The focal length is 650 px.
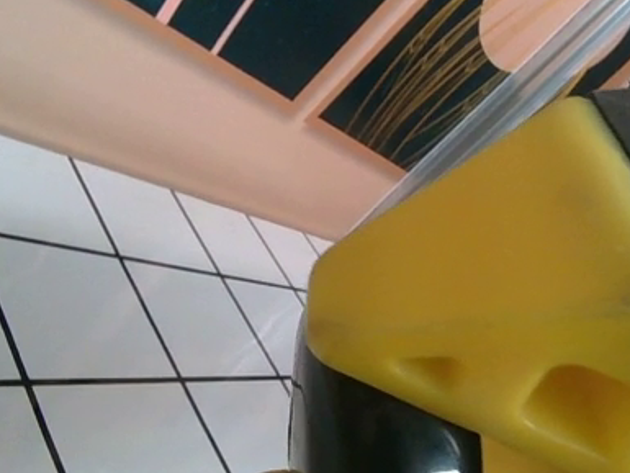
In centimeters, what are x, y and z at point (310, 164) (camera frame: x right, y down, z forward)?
(-0.4, -7.6, 70.4)

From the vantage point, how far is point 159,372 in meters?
0.383

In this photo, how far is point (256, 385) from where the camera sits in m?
0.445

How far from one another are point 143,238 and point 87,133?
0.104 m

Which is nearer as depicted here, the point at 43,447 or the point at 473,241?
the point at 473,241

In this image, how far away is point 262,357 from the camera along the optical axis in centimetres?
47.7

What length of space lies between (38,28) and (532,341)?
46.2cm

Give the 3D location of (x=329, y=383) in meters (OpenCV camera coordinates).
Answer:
(0.002, 0.016, 0.070)

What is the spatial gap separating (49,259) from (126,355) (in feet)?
0.241

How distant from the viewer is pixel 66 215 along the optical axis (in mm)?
433

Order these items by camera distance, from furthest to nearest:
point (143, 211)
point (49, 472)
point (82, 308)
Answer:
1. point (143, 211)
2. point (82, 308)
3. point (49, 472)

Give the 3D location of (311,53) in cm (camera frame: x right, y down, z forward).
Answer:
(-0.2, -16.1, 58.5)

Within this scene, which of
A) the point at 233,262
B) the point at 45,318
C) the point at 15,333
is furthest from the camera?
the point at 233,262

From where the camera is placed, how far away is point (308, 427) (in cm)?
7.2

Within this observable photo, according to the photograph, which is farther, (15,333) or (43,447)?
(15,333)

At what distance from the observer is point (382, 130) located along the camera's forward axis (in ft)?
2.379

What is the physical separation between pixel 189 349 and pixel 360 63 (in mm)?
340

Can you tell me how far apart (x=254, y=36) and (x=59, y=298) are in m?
0.276

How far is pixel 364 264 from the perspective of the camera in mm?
72

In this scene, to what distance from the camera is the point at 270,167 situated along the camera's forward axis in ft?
2.212

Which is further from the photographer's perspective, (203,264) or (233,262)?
(233,262)

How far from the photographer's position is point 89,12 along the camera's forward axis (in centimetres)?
45.5

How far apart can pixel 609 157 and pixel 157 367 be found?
357 millimetres
